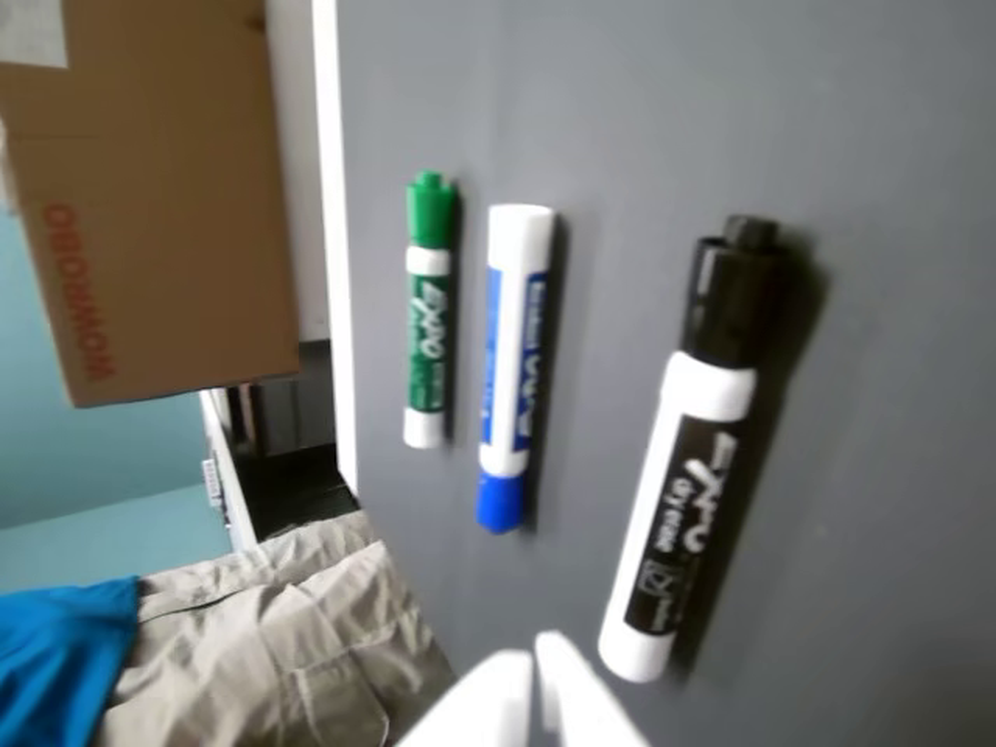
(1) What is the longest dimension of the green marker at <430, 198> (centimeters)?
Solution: close to 12 centimetres
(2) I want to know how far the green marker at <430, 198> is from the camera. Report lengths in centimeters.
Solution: Estimated at 20 centimetres.
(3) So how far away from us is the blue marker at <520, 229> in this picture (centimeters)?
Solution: I'd estimate 15 centimetres.
